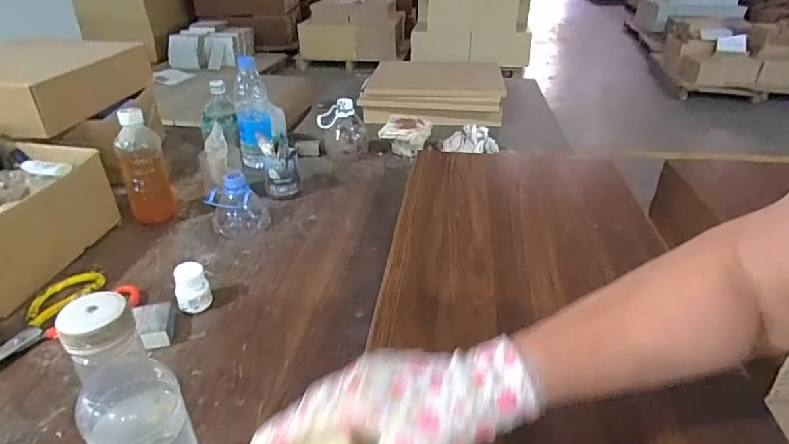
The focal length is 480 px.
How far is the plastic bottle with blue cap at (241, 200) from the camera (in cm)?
76.5
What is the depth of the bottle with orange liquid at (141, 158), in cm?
76.0
